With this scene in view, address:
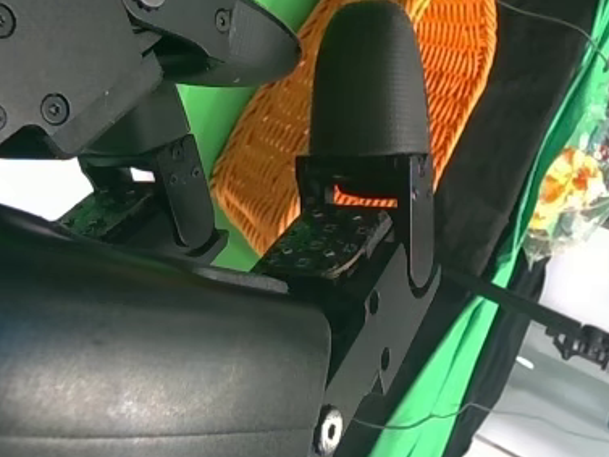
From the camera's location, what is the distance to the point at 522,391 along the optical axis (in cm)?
165.4

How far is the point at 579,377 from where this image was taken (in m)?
1.584

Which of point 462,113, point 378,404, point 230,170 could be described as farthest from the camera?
point 378,404

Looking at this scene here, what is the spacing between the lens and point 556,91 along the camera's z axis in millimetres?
989

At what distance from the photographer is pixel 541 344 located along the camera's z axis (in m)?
1.611

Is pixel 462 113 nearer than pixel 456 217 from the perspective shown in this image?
Yes

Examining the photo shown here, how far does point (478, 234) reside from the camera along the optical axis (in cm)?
94.1

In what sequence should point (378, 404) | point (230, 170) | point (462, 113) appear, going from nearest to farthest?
point (230, 170) → point (462, 113) → point (378, 404)

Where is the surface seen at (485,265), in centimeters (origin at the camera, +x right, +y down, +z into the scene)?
(27.2, 5.5, 93.5)

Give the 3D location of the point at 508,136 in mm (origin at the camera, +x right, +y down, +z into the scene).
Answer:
(327, -148, 981)

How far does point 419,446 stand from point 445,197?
0.375 meters

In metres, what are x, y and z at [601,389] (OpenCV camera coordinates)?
(0.748, 0.406, 1.569)

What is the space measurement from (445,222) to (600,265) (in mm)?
1216

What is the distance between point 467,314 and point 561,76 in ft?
1.391

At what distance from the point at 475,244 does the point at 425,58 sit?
45.6cm

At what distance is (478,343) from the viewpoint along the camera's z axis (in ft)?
3.410

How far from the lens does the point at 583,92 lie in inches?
40.90

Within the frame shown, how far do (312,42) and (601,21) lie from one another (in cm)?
84.0

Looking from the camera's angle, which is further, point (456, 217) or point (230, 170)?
point (456, 217)

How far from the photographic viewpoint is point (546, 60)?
3.313 feet

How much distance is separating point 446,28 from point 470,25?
21mm

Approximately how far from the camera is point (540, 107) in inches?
38.85
